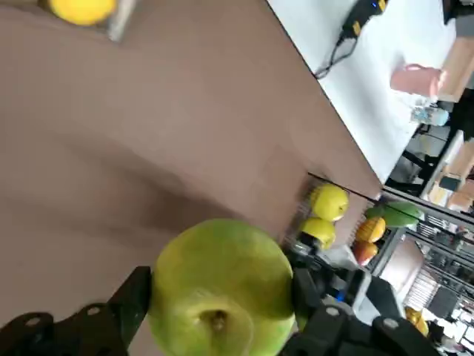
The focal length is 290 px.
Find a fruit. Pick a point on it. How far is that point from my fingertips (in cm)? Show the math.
Where the fingertips would meet: pixel (223, 275), depth ≈ 15.6 cm
Fruit: pixel (221, 288), depth ≈ 12.5 cm
Forward = object depth − fingertip depth = 12.5 − 15.6 = -3.1 cm
Right of the fingertips ≈ 0.1 cm
Down from the fingertips ≈ -0.4 cm
Total distance = √(forward² + right² + down²) = √((-3.1)² + 0.1² + (-0.4)²) = 3.1 cm
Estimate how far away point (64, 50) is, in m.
0.399
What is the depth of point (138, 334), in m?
0.662
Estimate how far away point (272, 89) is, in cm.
67.8
